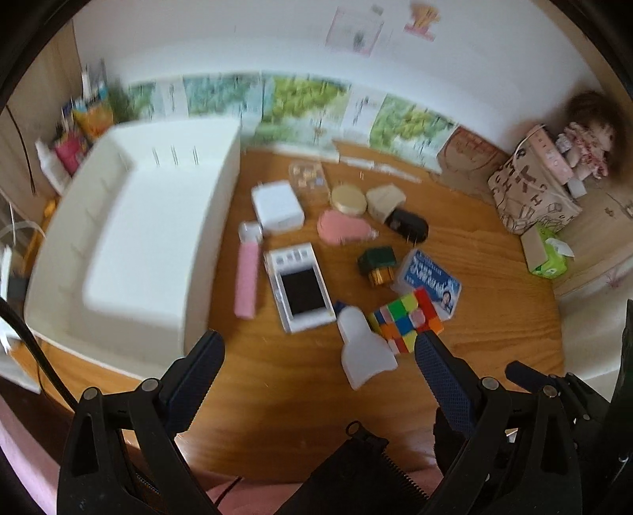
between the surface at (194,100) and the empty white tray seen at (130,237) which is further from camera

surface at (194,100)

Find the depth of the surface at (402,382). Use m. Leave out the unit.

0.257

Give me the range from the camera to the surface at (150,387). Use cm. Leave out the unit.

6.2

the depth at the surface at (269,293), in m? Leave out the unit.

0.273

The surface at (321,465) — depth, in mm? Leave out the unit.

198

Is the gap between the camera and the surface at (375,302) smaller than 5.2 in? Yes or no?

no

